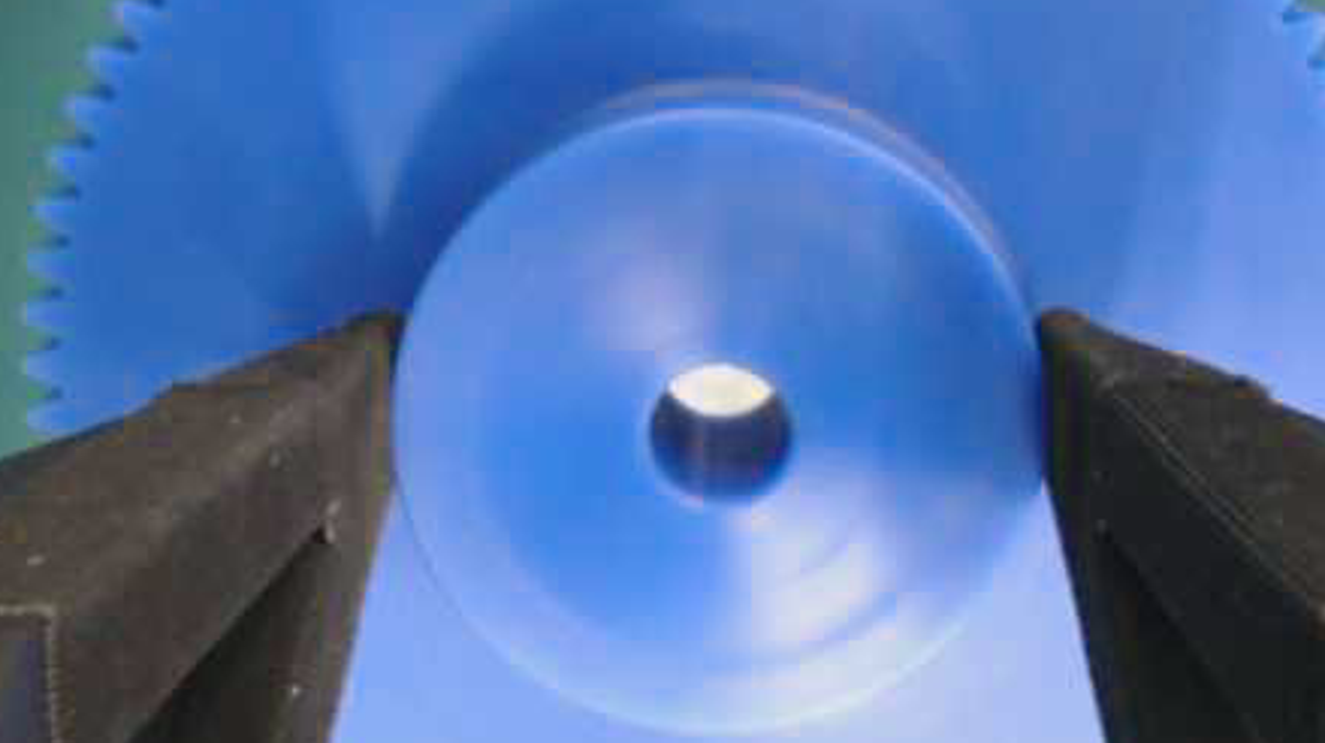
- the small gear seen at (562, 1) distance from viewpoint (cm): 16.7
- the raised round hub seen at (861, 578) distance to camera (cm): 16.4
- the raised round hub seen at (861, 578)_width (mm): 53
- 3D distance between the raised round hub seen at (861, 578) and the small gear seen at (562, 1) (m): 0.056
